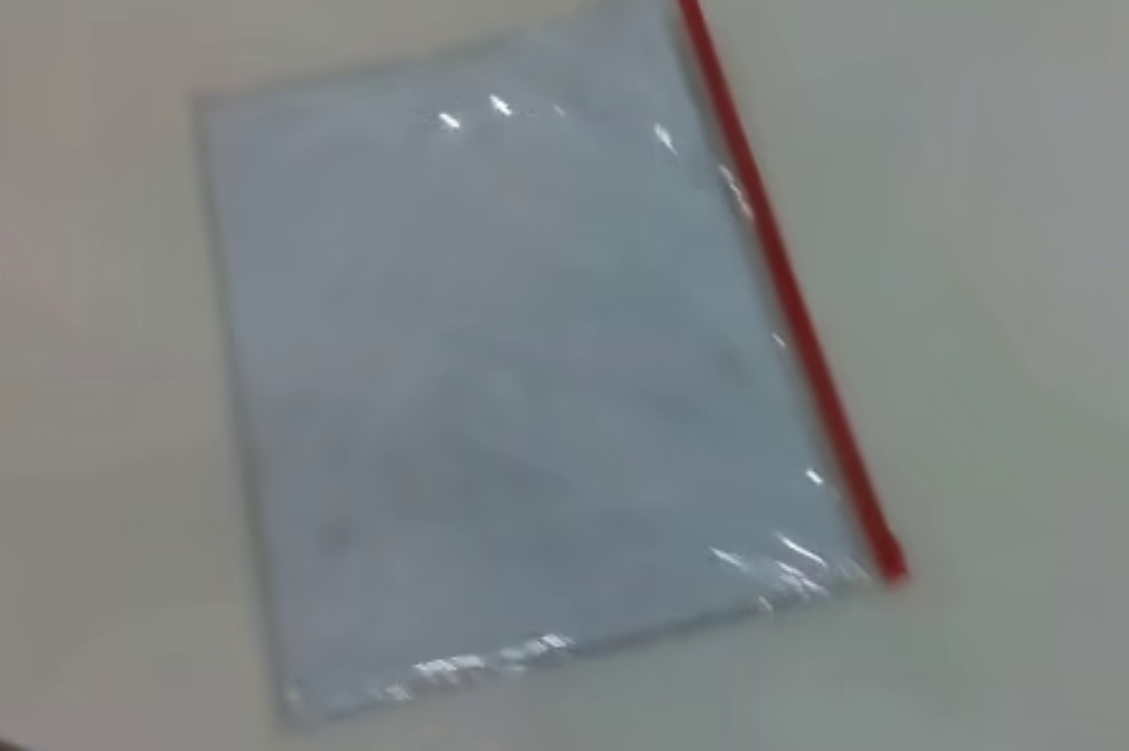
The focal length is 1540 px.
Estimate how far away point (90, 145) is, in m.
0.700
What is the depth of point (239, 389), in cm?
63.4
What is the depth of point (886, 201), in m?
0.696
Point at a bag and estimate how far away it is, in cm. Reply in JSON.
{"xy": [516, 343], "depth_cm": 64.9}
